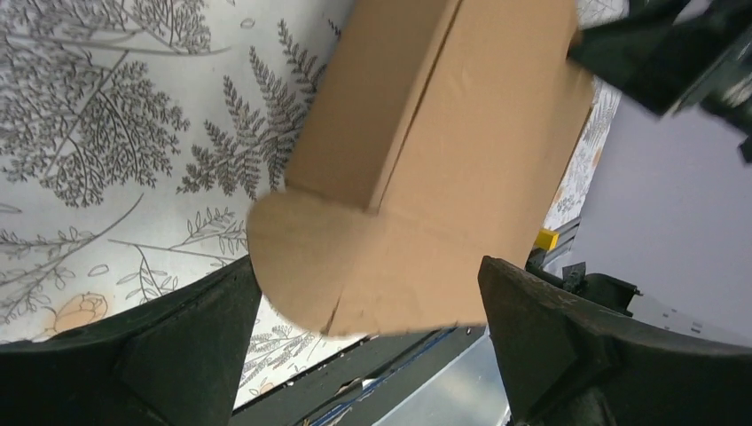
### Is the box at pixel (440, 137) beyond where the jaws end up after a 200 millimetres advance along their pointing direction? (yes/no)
no

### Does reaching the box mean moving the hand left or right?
right

